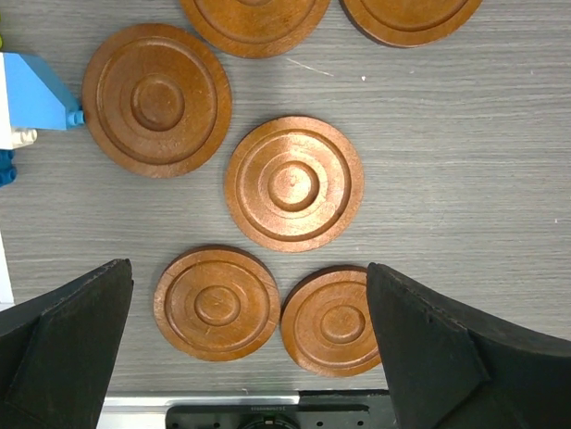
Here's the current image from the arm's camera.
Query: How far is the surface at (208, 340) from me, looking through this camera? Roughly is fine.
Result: Around 35 centimeters
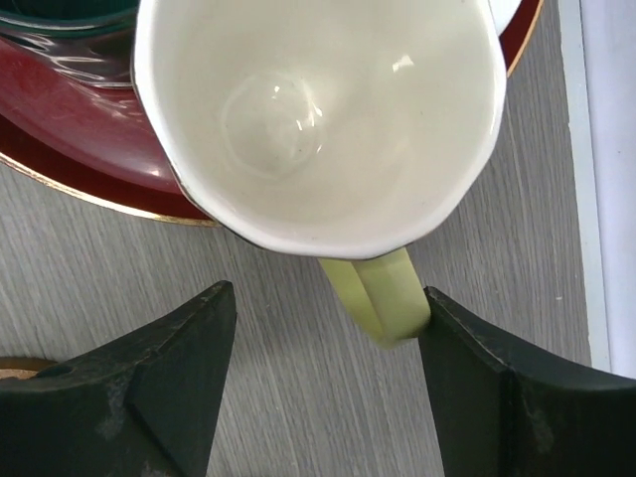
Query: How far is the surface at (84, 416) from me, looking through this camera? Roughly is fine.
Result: Around 6 centimeters
